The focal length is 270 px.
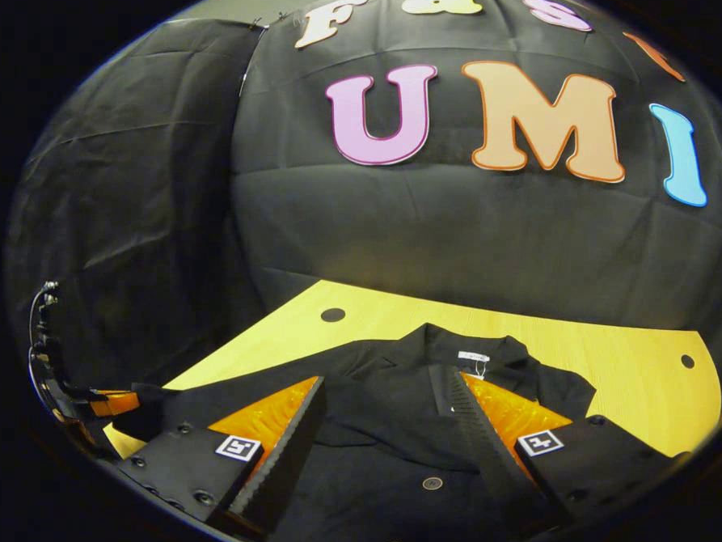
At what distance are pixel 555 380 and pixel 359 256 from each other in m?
0.574

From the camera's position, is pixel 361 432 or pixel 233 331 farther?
pixel 233 331

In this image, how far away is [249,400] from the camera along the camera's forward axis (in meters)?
0.315

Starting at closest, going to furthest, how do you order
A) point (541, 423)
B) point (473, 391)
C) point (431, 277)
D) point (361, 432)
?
point (541, 423) < point (473, 391) < point (361, 432) < point (431, 277)

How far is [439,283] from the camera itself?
0.642 m

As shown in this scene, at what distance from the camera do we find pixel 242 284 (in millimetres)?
984

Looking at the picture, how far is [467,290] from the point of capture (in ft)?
2.006

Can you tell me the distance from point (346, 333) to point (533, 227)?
18.37 inches

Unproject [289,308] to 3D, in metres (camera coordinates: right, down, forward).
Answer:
(-0.171, 0.099, 0.619)

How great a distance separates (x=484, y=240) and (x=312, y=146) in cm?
52.5

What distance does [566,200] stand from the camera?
42.1 centimetres

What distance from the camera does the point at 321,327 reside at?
53.1cm

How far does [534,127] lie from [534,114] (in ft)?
0.123

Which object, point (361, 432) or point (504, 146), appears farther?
point (504, 146)

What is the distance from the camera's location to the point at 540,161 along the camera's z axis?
1.374 feet

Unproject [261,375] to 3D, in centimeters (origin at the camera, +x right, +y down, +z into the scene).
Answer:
(-16.1, 18.2, 37.0)

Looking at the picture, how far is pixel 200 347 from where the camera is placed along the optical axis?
2.662 feet

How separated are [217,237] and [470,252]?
2.659 ft

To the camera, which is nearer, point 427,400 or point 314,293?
point 427,400

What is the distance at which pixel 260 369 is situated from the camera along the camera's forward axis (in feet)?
1.309

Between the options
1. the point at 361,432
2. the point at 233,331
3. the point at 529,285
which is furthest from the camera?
the point at 233,331

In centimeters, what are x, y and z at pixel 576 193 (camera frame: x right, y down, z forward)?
(44.1, -19.9, 40.4)

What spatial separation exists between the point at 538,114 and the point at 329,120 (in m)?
0.508
